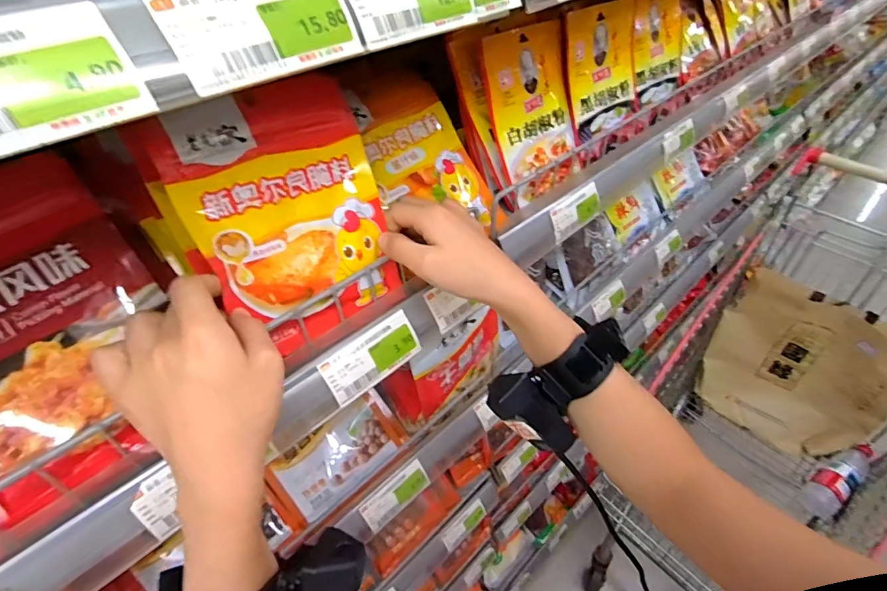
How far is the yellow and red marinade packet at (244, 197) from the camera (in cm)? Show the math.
Edges: (208, 100), (325, 334)
True size ≈ 17.6 cm
Apparent size = √((325 - 208)² + (334 - 100)²) = 262 px
Focal length ≈ 460 px
Distance from the camera = focal length · true size / apparent size = 460 · 17.6 / 262 = 30.9 cm
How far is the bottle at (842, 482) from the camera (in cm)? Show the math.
Edges: (867, 444), (811, 513)
True size ≈ 19.4 cm
Apparent size = √((867 - 811)² + (513 - 444)²) = 89 px
Distance from the camera = focal length · true size / apparent size = 460 · 19.4 / 89 = 100.3 cm
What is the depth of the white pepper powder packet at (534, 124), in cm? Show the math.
Edges: (517, 27), (539, 195)
True size ≈ 16.8 cm
Apparent size = √((539 - 517)² + (195 - 27)²) = 169 px
Distance from the camera = focal length · true size / apparent size = 460 · 16.8 / 169 = 45.7 cm
